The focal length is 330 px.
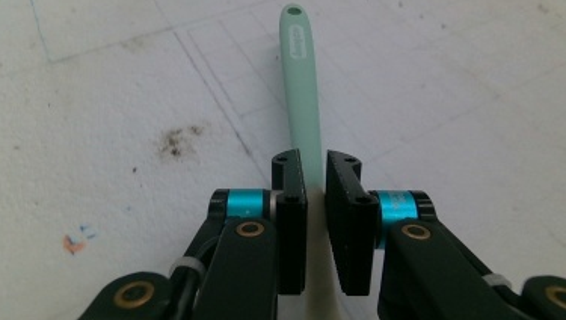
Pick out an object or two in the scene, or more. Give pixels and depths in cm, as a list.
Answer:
- long flat handle [299,79]: 13.8 cm
- brown stain [177,136]: 14.3 cm

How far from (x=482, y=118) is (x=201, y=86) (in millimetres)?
136

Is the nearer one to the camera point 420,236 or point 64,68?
point 420,236

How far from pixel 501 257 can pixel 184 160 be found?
127 mm

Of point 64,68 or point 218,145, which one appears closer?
point 218,145

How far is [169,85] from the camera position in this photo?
16.0cm

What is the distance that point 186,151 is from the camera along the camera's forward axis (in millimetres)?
139

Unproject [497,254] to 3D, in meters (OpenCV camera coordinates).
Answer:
(0.079, 0.035, 0.120)

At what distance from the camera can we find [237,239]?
2.61 inches

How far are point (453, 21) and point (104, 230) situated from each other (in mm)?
217

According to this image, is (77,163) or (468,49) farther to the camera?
(468,49)

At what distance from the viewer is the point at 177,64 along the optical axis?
16.8 cm

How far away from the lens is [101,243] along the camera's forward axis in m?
0.115

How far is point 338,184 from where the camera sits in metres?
0.088

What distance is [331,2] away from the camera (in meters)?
0.205

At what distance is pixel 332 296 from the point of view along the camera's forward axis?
3.56 inches

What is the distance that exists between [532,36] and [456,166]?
0.389 feet

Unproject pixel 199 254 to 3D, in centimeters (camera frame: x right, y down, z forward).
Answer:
(-1.8, 2.0, 6.9)
